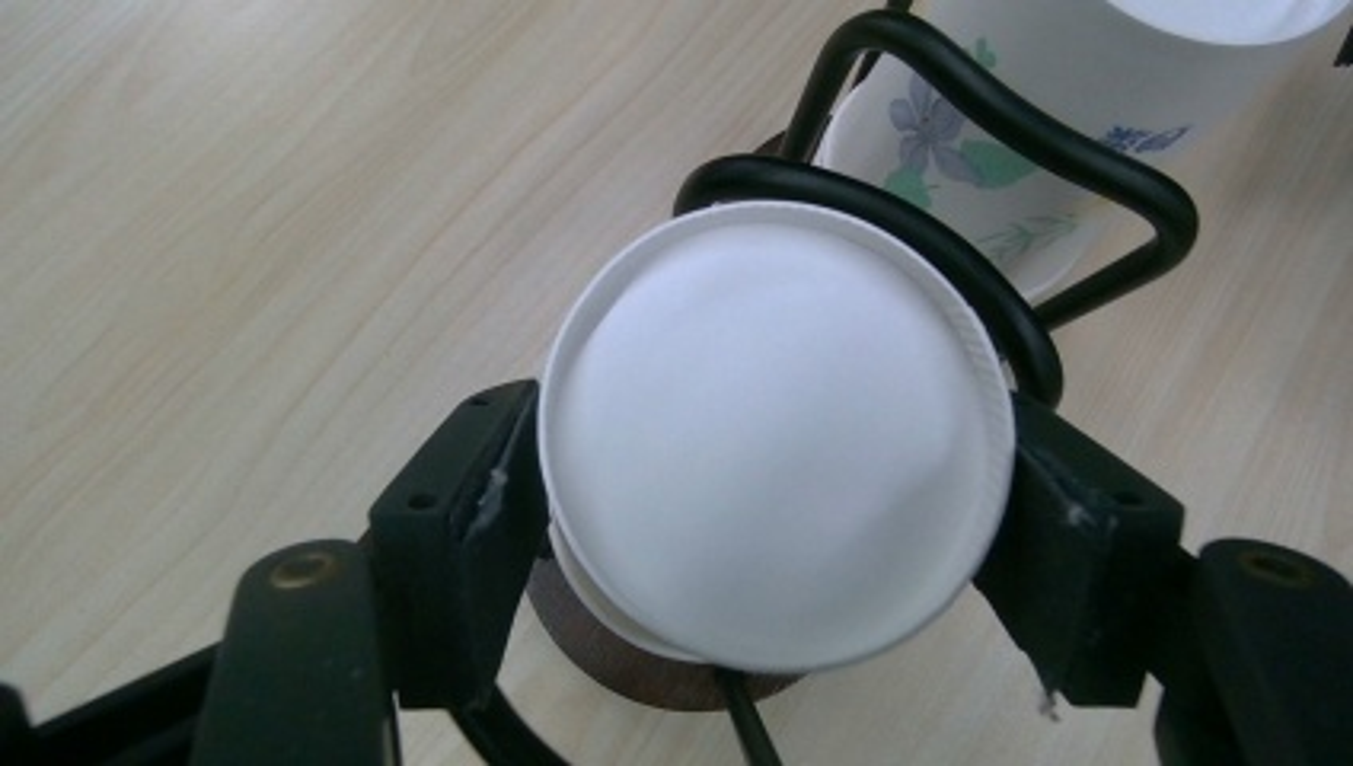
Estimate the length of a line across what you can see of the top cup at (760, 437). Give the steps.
Physical size ≈ 5.4 cm
Opposite edges: (540, 437), (1013, 437)
Size in the image = 1013 − 540 = 473 px
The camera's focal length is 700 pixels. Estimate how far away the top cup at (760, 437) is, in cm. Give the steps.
Distance from the camera = focal length × physical size ÷ size in the image = 700 × 5.4 ÷ 473 = 8.0 cm
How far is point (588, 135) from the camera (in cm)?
24.4
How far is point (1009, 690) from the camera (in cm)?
21.0
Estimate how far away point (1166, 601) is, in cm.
6.7
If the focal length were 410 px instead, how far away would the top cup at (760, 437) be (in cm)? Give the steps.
Distance from the camera = focal length × physical size ÷ size in the image = 410 × 5.4 ÷ 473 = 4.7 cm
